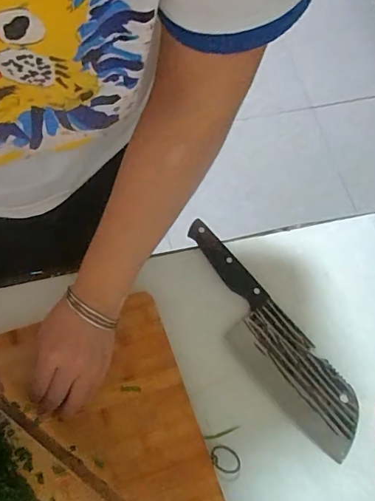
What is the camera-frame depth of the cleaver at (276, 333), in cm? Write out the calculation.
Edge pixels: (188, 233), (358, 425)
True span parallel to the image plane ≈ 29.3 cm
Span in the image = √((358 − 188)² + (425 − 233)²) = 256 px
Focal length ≈ 430 px
Depth = focal length × true span / span in the image = 430 × 29.3 / 256 = 49.2 cm
